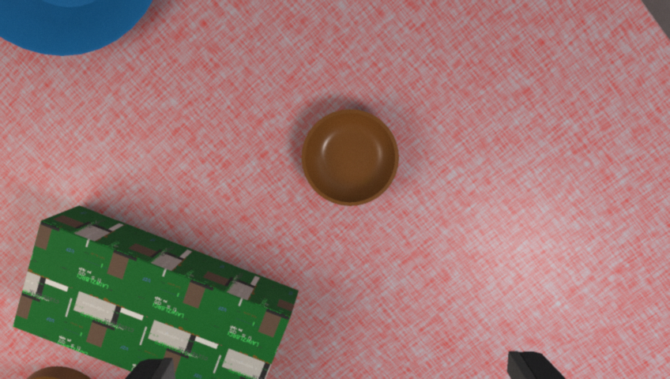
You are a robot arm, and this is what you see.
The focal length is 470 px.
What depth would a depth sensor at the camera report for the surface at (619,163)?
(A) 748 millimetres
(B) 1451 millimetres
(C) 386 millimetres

(C)

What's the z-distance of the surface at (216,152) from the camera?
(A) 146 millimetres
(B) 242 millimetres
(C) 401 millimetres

(C)

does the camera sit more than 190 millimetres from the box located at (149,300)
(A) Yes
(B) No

(A)

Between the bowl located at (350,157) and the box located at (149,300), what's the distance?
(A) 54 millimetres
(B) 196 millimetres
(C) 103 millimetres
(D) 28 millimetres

(B)

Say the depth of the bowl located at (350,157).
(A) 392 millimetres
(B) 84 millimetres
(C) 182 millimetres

(A)

